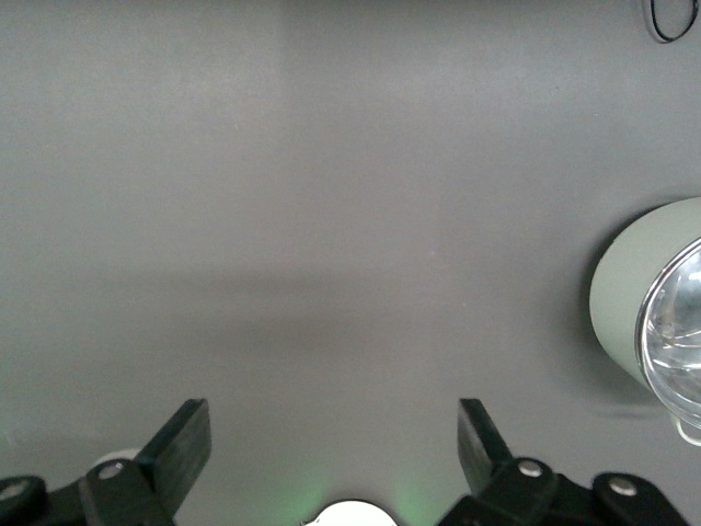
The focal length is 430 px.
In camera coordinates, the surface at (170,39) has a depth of 21.0 in.
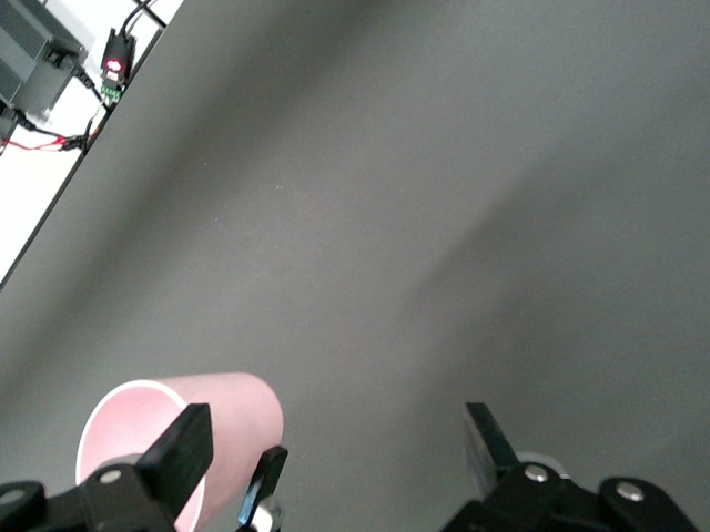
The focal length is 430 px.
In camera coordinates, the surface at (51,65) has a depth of 22.2 in.
